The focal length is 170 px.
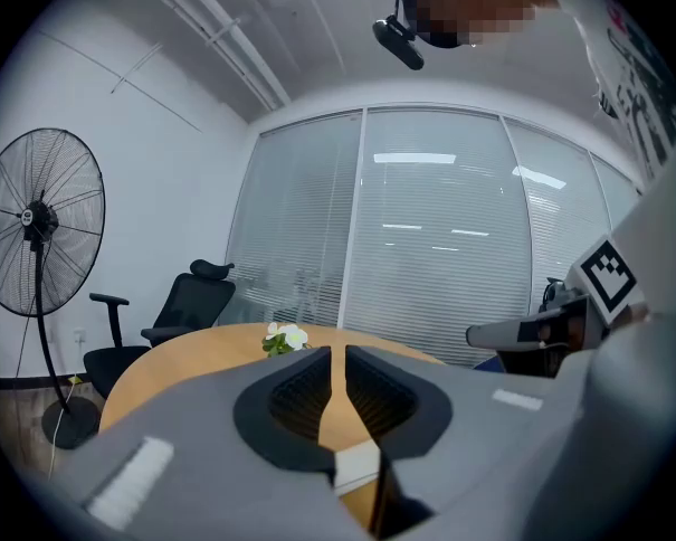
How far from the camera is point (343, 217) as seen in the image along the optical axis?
3.376 feet

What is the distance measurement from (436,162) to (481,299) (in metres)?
0.867

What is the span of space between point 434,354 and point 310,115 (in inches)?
79.94

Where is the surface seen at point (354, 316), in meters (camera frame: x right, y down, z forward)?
(0.096, 0.269, 0.952)

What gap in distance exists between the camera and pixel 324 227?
3.487 ft

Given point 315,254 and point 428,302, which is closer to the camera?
point 428,302

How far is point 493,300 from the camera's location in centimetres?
72.5

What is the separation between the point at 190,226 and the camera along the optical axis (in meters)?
1.070

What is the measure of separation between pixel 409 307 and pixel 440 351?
304mm

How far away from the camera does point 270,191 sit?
122.6cm

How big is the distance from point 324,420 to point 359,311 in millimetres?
695

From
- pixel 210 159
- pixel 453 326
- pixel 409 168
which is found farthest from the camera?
pixel 210 159

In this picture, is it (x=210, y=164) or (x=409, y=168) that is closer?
(x=409, y=168)

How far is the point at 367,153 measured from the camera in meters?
1.008

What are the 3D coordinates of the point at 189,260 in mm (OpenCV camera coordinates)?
(-1183, -69, 1089)

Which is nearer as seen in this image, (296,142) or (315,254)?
(315,254)

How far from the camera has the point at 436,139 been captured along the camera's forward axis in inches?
34.23

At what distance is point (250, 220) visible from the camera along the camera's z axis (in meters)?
1.261

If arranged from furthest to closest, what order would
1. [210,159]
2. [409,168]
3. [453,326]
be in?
1. [210,159]
2. [409,168]
3. [453,326]

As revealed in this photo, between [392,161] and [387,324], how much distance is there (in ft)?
3.349

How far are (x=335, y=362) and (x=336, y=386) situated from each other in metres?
0.136

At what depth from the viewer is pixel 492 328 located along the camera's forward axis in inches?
4.94

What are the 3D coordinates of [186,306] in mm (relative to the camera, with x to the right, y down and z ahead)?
(-977, 240, 861)
